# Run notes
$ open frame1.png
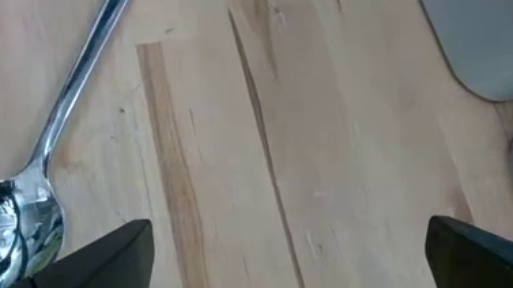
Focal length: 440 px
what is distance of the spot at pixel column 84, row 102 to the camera 178 mm
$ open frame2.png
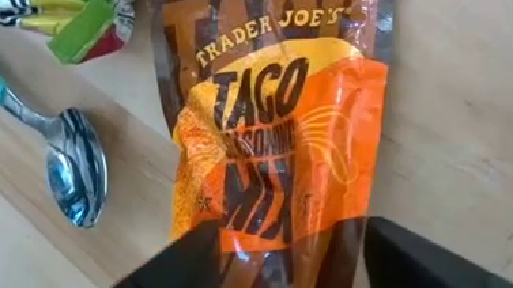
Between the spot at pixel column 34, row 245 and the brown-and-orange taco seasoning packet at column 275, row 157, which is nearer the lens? The brown-and-orange taco seasoning packet at column 275, row 157
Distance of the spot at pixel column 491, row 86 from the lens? 107 mm
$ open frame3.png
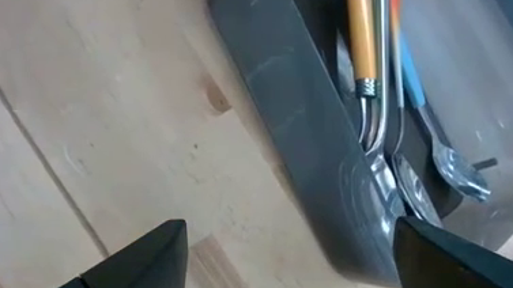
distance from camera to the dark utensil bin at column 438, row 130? 277 mm
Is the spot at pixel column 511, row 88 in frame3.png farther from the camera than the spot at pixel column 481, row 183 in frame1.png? Yep
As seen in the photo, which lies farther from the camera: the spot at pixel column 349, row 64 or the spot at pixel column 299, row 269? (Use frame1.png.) The spot at pixel column 349, row 64
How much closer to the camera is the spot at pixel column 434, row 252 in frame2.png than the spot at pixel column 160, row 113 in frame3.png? 119 mm
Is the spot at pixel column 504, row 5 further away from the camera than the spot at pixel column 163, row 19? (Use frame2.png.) Nope
